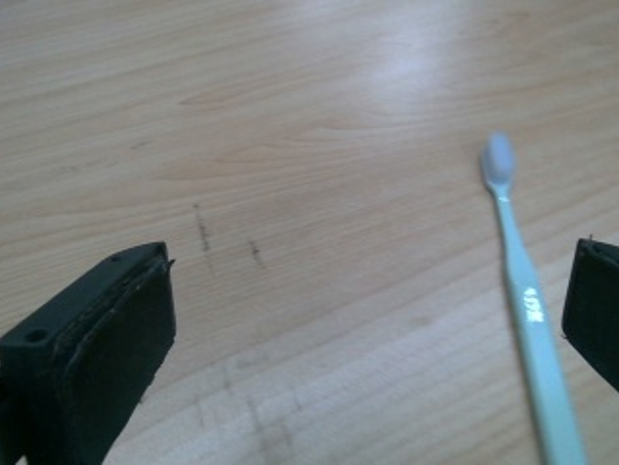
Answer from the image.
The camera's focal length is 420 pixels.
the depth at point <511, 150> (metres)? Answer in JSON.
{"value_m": 0.210}

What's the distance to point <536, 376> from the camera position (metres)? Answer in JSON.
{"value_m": 0.155}

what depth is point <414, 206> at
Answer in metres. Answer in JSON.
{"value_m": 0.208}

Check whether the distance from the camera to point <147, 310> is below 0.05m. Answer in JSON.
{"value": false}

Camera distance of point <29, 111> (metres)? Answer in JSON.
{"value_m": 0.258}

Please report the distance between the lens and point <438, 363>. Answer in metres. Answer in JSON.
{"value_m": 0.164}

